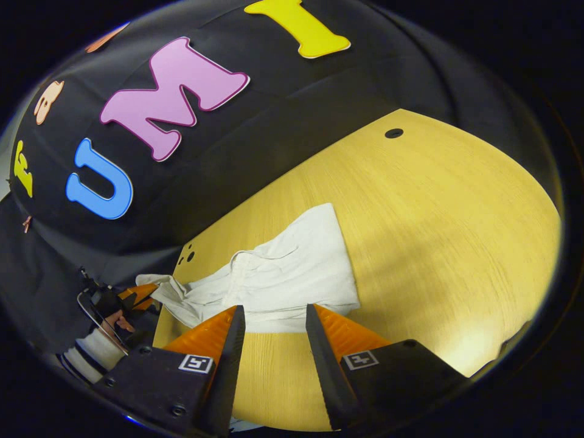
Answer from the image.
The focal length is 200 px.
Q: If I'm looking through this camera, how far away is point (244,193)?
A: Its depth is about 0.641 m.
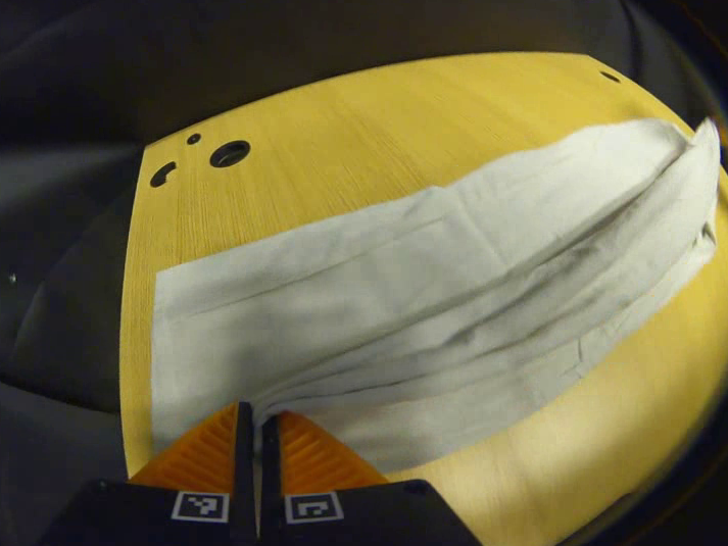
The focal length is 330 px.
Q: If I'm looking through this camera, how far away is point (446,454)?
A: Its depth is about 0.155 m.
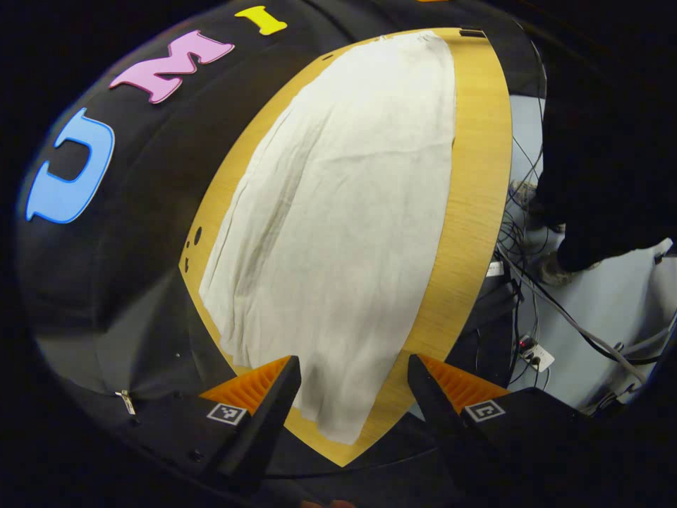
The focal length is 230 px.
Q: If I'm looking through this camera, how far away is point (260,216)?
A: Its depth is about 0.280 m.
